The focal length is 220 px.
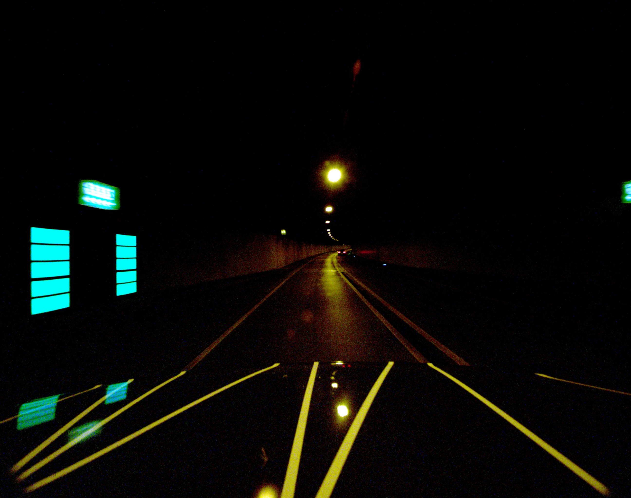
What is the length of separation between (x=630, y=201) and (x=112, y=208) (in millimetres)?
13324

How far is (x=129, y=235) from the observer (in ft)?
22.0

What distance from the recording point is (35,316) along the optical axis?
4.43 meters

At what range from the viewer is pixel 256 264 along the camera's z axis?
13878 mm

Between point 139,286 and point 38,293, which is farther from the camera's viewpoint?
point 139,286

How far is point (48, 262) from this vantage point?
468cm

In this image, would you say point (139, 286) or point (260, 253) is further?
point (260, 253)

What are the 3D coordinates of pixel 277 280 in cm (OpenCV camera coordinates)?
(-219, 162, 1226)

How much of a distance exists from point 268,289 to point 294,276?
4.71 m

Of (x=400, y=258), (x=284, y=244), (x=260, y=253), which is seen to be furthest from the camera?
(x=284, y=244)

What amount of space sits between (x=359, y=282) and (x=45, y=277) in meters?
9.56

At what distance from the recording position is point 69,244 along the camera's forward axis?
16.8 feet

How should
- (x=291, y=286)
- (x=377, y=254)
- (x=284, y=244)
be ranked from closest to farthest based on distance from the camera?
(x=291, y=286), (x=284, y=244), (x=377, y=254)

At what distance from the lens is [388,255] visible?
2108cm

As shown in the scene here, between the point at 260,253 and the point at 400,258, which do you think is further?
the point at 400,258

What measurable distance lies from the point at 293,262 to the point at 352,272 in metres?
11.2

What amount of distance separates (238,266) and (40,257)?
787cm

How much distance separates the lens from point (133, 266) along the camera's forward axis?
684cm

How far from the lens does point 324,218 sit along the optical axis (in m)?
24.5

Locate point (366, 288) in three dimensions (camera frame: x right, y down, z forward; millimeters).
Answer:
(2012, 1481, 8986)

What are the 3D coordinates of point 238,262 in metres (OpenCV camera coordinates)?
(-4.29, 0.63, 12.19)

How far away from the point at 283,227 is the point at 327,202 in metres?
5.76

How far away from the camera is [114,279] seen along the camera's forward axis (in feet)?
20.3
